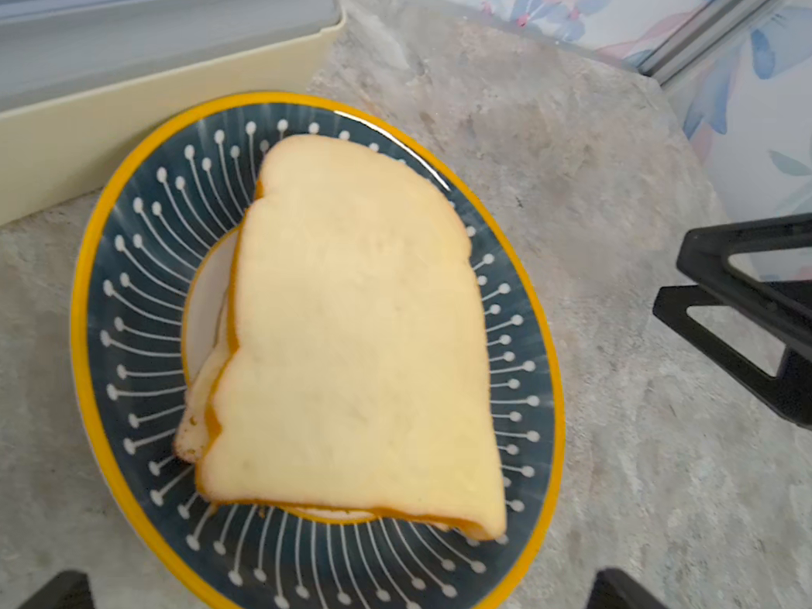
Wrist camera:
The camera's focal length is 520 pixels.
[request] What's the horizontal offset of the plate at (347, 590) from the tool tip in this view (centimetres)?
[reply] Right 0.1cm.
[request] What forward advance puts the fingertips level with the plate at (347, 590) (centimetres)?
[reply] 4.9cm.
[request] Compute the up-down displacement of the plate at (347, 590) from the gripper's pointing axis in the tool frame. I need it in centimetres.
[reply] Down 7.1cm.
